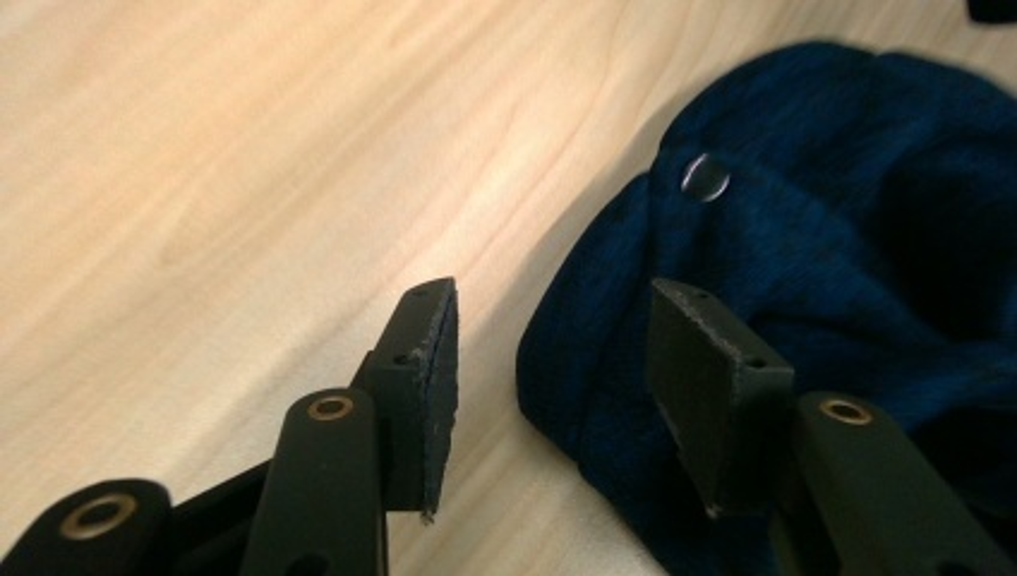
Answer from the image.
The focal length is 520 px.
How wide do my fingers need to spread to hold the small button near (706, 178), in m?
0.011 meters.
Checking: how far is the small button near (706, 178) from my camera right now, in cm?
13.8 centimeters.
